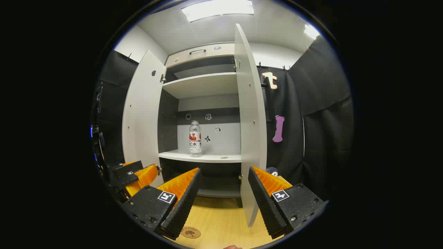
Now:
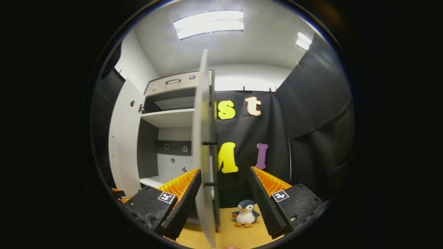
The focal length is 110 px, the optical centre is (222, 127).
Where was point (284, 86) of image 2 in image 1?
[297, 66]
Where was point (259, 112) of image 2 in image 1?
[275, 86]
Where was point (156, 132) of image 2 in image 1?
[176, 104]
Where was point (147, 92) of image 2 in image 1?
[168, 63]
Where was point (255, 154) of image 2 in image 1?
[273, 125]
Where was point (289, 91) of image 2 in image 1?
[301, 70]
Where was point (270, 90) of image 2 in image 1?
[284, 67]
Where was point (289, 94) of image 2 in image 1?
[302, 73]
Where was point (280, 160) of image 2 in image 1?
[295, 135]
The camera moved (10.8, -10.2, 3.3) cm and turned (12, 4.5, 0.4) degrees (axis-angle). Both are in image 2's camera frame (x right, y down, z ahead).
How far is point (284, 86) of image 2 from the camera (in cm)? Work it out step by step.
In image 1: (297, 66)
Lens distortion: too large to triangulate
Depth by eye ≈ 117.5 cm
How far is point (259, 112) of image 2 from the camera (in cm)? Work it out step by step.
In image 1: (275, 86)
Lens distortion: too large to triangulate
Depth by eye ≈ 123.5 cm
